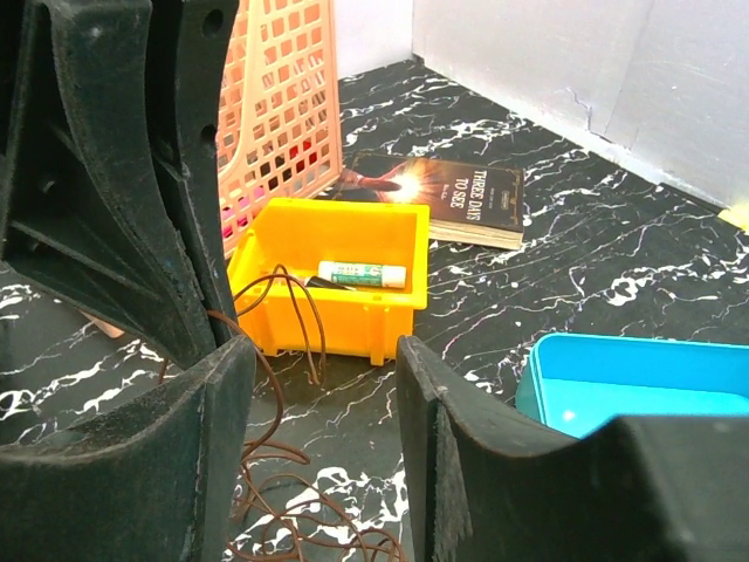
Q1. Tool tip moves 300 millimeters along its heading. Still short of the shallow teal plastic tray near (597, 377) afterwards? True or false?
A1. False.

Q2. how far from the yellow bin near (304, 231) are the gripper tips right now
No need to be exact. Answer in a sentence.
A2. The gap is 325 millimeters.

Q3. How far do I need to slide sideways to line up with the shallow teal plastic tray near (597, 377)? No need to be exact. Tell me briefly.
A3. Estimate: 200 millimeters right.

